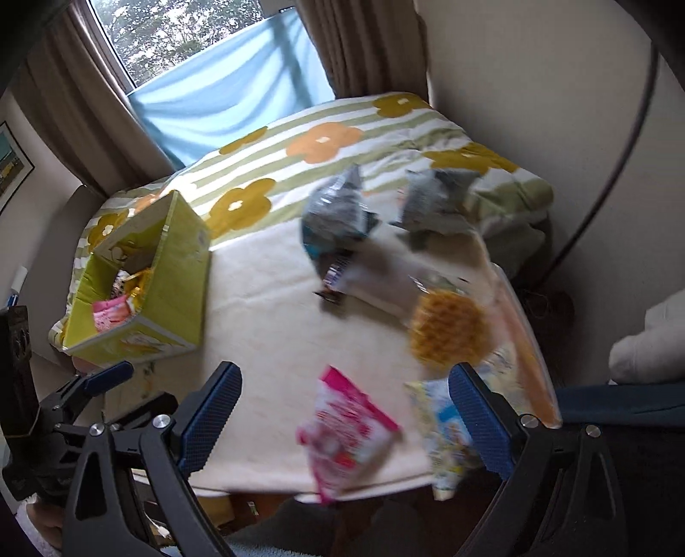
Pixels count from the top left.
Q: How far is the point at (224, 156) from where the picture was taken?
(A) 0.543 metres
(B) 1.006 metres
A: (B) 1.006 metres
Q: I want to know how far the pink packet at (347, 432) is from the camera.
(A) 0.411 metres
(B) 0.118 metres
(C) 0.063 metres
(D) 0.220 metres
A: (D) 0.220 metres
Q: Which object lies further away from the lens, the point at (423, 144) or the cream-topped table at (274, 324)?
(A) the point at (423, 144)
(B) the cream-topped table at (274, 324)
A: (A) the point at (423, 144)
Q: distance camera the point at (391, 267)
(A) 0.125 metres
(B) 0.299 metres
(C) 0.193 metres
A: (B) 0.299 metres
Q: Does the point at (249, 163) appear closer to the camera than the point at (513, 342) in this picture?
(A) No
(B) Yes
A: (A) No
Q: depth check: the point at (129, 305) vs the point at (521, 164), which is farther
(A) the point at (129, 305)
(B) the point at (521, 164)
A: (B) the point at (521, 164)
